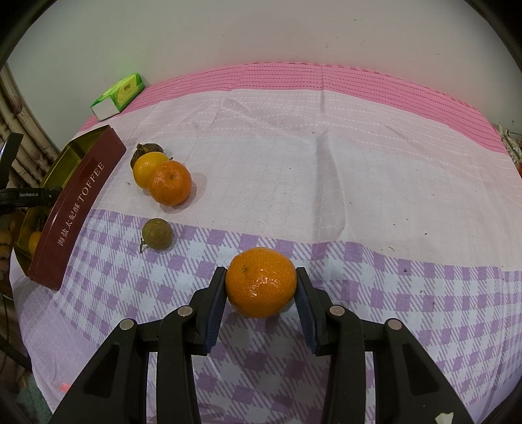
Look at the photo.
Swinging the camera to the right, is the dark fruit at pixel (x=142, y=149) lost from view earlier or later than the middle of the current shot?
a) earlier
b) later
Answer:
a) earlier
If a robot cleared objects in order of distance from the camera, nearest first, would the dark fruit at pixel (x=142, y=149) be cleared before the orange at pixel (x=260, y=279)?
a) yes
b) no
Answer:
b) no
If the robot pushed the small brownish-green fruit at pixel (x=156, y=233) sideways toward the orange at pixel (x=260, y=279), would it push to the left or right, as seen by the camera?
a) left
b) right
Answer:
b) right
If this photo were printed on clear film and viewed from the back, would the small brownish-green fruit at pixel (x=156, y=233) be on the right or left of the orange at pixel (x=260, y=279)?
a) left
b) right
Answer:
b) right
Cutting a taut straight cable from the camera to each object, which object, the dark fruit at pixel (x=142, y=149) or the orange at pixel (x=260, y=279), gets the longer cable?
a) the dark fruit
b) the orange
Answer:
a) the dark fruit
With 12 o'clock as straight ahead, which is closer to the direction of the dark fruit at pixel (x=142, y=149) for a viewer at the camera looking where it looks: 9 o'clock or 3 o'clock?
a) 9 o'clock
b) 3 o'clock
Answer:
a) 9 o'clock
